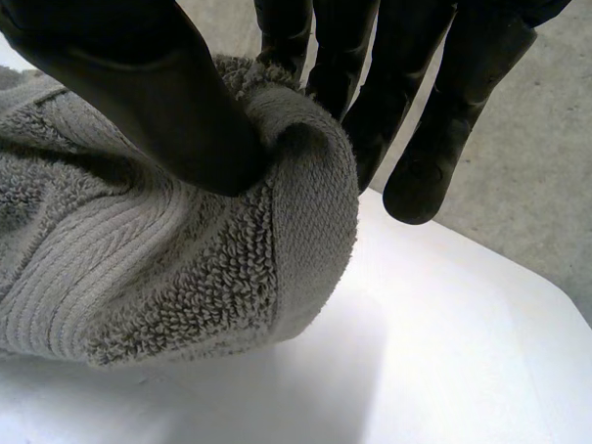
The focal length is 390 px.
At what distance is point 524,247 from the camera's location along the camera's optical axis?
0.62 metres

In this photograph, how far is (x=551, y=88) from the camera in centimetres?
54.9

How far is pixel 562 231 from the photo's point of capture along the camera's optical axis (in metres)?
0.59

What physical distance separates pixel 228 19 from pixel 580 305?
760 millimetres

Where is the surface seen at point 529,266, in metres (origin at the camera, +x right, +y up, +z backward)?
(0.376, -0.072, -0.620)

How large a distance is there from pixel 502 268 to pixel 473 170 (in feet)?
0.52

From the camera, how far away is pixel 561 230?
593mm

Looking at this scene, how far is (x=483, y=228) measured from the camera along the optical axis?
0.63 m

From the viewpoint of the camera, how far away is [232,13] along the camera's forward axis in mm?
678

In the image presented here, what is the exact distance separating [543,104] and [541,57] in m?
0.07

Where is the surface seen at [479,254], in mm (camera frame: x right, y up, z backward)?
(275, -49, -578)

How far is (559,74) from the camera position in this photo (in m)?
0.54

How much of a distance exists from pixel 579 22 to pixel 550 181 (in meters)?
0.22

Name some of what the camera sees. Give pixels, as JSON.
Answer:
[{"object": "towel", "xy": [129, 256]}]

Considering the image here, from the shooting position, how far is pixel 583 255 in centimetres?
59.1
